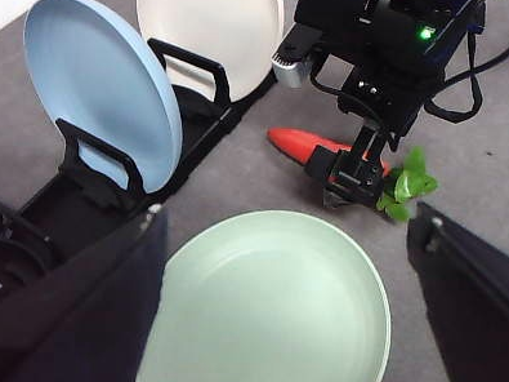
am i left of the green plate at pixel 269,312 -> no
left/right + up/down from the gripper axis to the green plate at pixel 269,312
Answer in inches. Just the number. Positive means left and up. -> [0.7, -10.1]
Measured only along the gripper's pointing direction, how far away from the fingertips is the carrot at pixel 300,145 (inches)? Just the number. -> 16.2
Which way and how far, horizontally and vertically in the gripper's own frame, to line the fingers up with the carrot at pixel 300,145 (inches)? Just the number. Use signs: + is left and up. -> [-0.4, -6.6]
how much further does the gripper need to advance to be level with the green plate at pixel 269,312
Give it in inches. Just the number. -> 10.9
